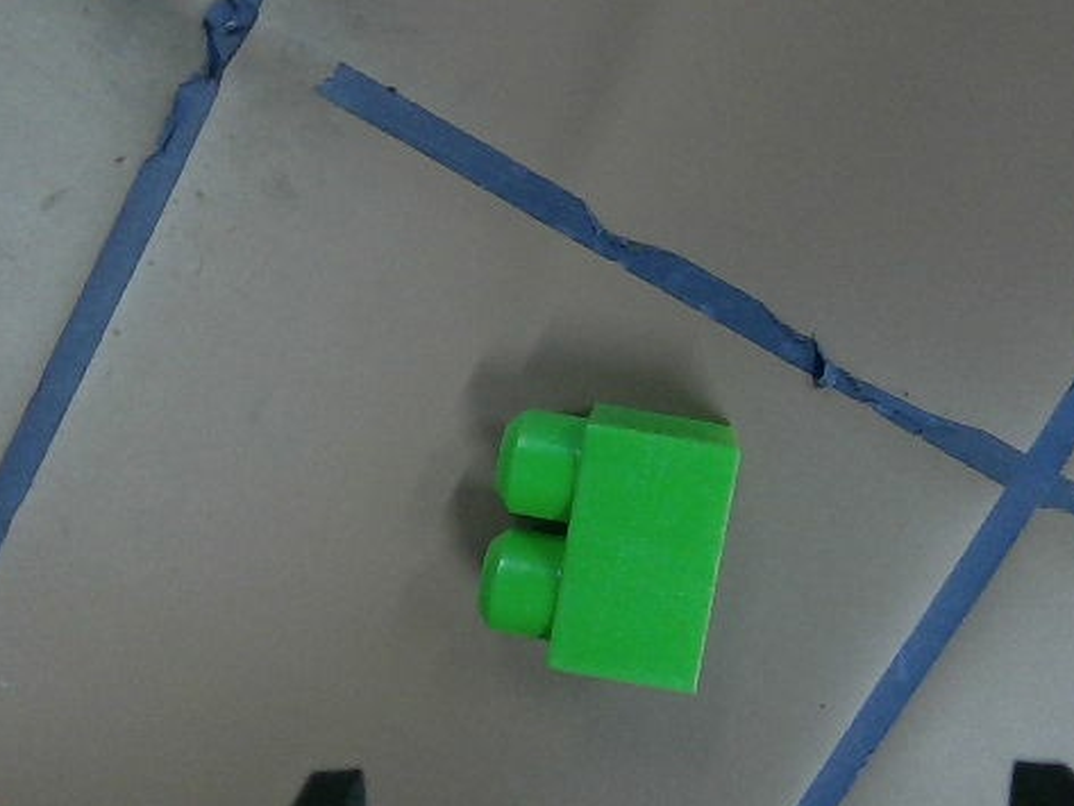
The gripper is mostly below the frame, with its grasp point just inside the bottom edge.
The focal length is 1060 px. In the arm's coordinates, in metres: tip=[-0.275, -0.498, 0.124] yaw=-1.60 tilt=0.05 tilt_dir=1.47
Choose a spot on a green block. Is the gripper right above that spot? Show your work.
Green block: at (616, 591)
Spot straight below the gripper: (672, 608)
Offset right in the picture ≈ -0.013 m
Offset up in the picture ≈ 0.005 m
Picture right, in the arm's axes = (cos(yaw), sin(yaw)) = (cos(-1.60), sin(-1.60)) = (-0.029, -1.000)
Picture up, in the arm's axes = (-sin(yaw), cos(yaw)) = (1.000, -0.029)
Move = offset right * picture right + offset up * picture up = -0.013 * (-0.029, -1.000) + 0.005 * (1.000, -0.029) = (0.005, 0.013) m
Goal = tip + move = (-0.275, -0.498) + (0.005, 0.013) = (-0.270, -0.485) m
Length of the move = sqrt(0.005^2 + 0.013^2) = 0.014 m
Lined up (within 0.02 m)? 0.014 < 0.02, so yes
